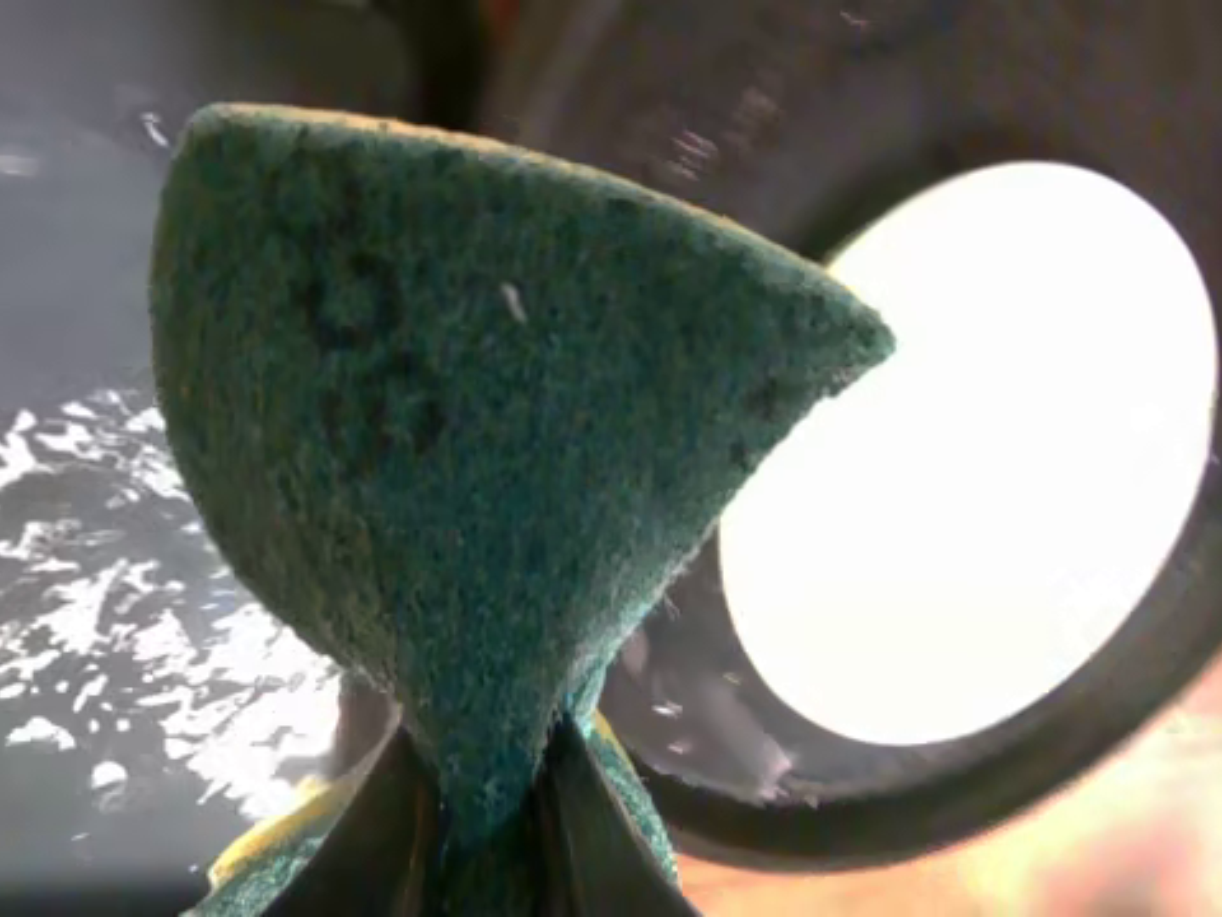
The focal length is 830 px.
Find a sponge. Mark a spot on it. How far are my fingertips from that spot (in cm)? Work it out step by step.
Where the fingertips would meet: at (482, 754), depth ≈ 9.5 cm
Sponge: at (454, 436), depth ≈ 7.5 cm
Ahead = object depth − fingertip depth = 7.5 − 9.5 = -2.0 cm
Right of the fingertips ≈ -0.2 cm
Down from the fingertips ≈ -3.6 cm
Straight-line distance = √(ahead² + right² + down²) = √((-2.0)² + (-0.2)² + (-3.6)²) = 4.1 cm
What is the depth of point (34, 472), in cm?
19.3
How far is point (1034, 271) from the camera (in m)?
0.256
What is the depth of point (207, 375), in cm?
8.3
